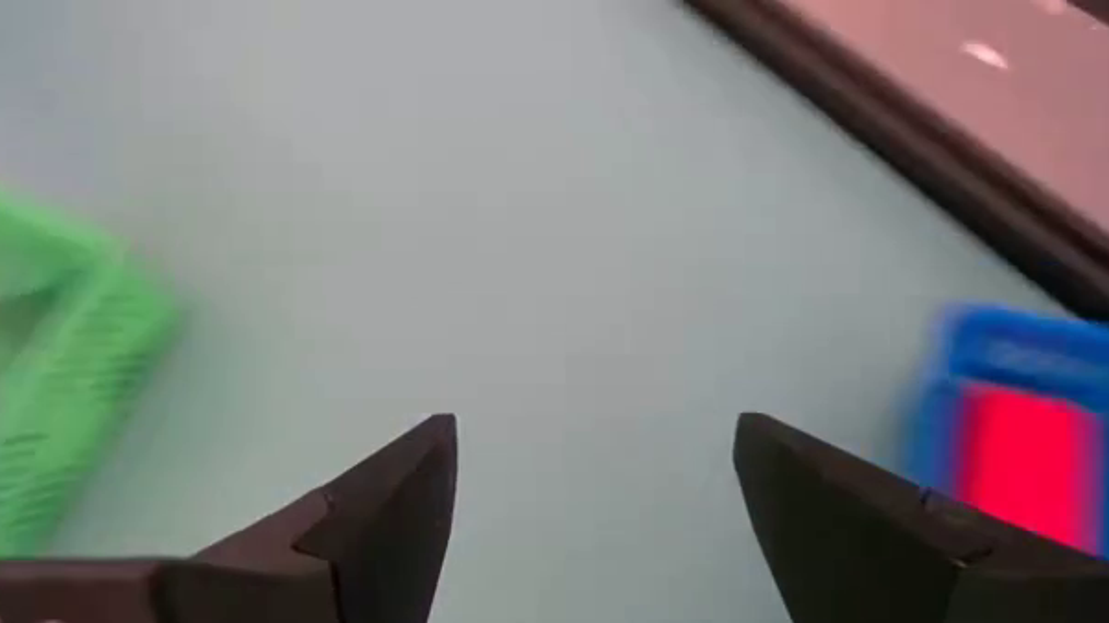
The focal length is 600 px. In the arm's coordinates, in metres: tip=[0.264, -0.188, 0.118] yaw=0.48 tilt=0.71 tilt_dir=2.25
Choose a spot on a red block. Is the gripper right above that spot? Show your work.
Red block: at (1027, 459)
Going straight down, the gripper lands at: (623, 490)
Offset right in the picture ≈ 0.119 m
Offset up in the picture ≈ 0.003 m
Picture right, in the arm's axes = (cos(yaw), sin(yaw)) = (cos(0.48), sin(0.48)) = (0.887, 0.462)
Picture up, in the arm's axes = (-sin(yaw), cos(yaw)) = (-0.462, 0.887)
Move = offset right * picture right + offset up * picture up = 0.119 * (0.887, 0.462) + 0.003 * (-0.462, 0.887) = (0.104, 0.058) m
Target = tip + move = (0.264, -0.188) + (0.104, 0.058) = (0.368, -0.130) m
Distance to move = sqrt(0.104^2 + 0.058^2) = 0.119 m
Lined up (within 0.02 m)? 0.119 >= 0.02, so no
